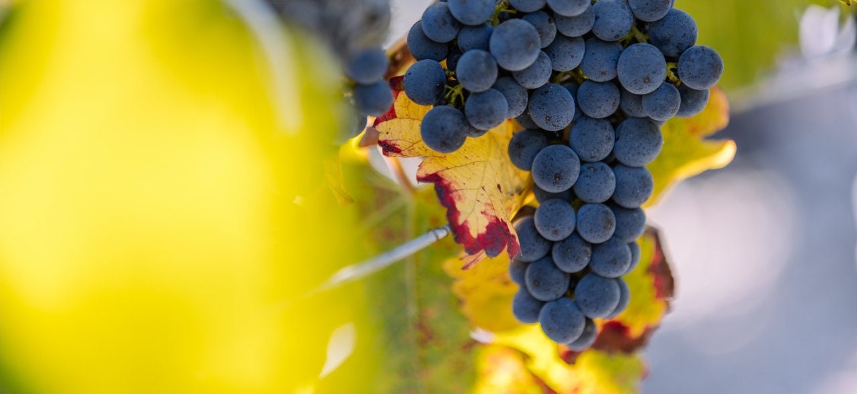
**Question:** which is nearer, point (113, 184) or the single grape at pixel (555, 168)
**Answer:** point (113, 184)

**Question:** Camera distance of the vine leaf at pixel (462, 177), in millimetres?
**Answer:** approx. 236 millimetres

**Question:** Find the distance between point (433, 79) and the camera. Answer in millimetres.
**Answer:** approx. 214 millimetres

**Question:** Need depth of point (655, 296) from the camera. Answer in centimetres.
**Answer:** approx. 30.4 centimetres

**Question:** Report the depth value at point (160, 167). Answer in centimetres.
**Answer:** approx. 13.4 centimetres

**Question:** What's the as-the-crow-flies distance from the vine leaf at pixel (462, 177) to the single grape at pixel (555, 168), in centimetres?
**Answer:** approx. 2.5 centimetres

